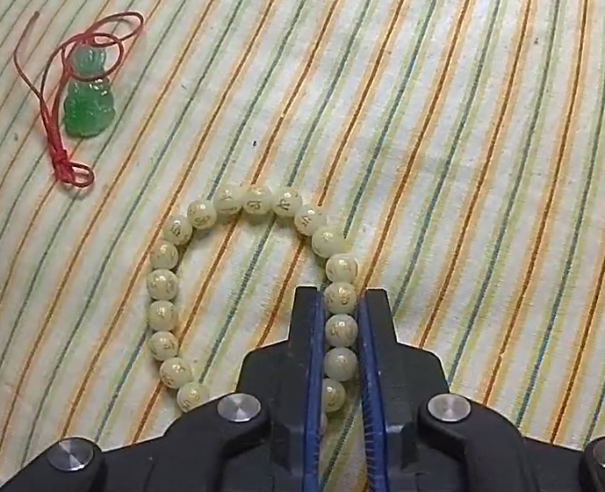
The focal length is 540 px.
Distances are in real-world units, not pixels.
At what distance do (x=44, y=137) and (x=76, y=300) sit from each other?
52 mm

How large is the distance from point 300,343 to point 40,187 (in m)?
0.10

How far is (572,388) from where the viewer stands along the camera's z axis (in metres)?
0.12

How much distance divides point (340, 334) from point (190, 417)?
0.05 m

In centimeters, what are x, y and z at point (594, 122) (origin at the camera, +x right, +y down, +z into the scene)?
(8.0, -3.1, 12.9)

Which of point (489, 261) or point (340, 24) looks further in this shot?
point (340, 24)

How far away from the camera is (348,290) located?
126 mm

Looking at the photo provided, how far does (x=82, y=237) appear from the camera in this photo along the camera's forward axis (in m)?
0.14

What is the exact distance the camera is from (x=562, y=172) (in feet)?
0.42

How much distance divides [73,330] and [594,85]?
0.16 m

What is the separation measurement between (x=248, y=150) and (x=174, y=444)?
3.34 inches

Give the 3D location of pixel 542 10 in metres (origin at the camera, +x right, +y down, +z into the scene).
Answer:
(0.072, -0.069, 0.139)

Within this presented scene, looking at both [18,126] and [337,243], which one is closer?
[337,243]

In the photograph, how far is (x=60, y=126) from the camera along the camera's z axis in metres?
0.15

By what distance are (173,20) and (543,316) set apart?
0.444ft

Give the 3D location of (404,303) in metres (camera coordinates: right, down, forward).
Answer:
(0.024, 0.014, 0.126)

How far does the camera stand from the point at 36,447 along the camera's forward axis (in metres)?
0.13

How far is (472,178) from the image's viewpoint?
0.13 meters

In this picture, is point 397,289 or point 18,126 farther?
point 18,126

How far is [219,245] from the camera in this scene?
13.5 centimetres

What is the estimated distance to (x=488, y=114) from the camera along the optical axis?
0.439 ft
